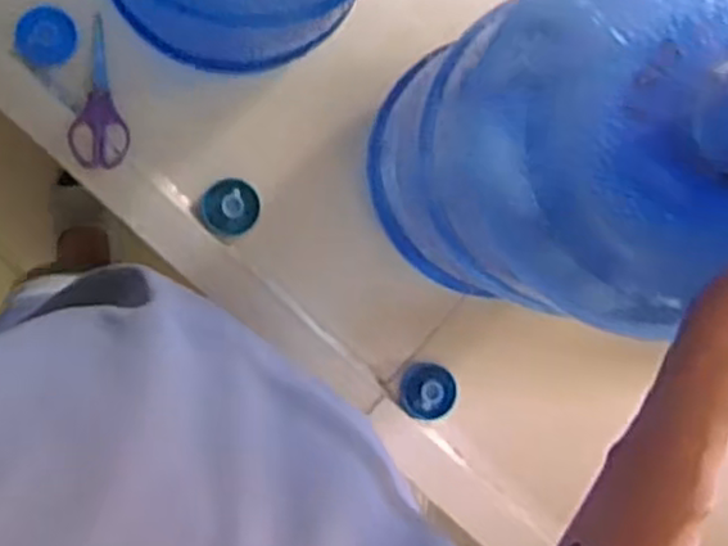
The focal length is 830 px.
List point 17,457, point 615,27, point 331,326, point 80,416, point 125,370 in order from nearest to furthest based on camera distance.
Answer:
point 17,457
point 80,416
point 125,370
point 615,27
point 331,326

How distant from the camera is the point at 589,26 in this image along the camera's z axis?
0.477 meters

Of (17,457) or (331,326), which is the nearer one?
(17,457)

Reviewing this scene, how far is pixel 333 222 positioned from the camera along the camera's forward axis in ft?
2.826

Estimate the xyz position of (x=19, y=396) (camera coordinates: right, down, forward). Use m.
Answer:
(-0.123, 0.044, 0.292)

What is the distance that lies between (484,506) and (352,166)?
14.41 inches

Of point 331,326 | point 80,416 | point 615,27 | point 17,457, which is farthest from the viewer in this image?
point 331,326

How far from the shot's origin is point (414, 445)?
85.3 cm

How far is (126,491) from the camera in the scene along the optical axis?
265 mm

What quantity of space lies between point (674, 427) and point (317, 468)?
0.658 ft

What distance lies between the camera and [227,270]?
79.1cm

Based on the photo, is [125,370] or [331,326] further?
[331,326]

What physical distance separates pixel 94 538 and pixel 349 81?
2.184 feet

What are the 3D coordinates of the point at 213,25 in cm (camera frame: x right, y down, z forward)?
(-11.7, -19.1, 62.1)

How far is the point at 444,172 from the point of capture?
23.78 inches

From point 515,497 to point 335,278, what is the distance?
0.941 feet

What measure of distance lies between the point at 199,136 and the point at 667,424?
1.663 ft

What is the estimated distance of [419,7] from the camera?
835 millimetres

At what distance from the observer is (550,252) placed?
544 mm

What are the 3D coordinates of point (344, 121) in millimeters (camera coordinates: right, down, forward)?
(-22, -158, 850)

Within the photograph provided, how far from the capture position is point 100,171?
2.520 ft

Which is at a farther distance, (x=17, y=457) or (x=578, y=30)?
(x=578, y=30)

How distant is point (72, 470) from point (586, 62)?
35.6cm
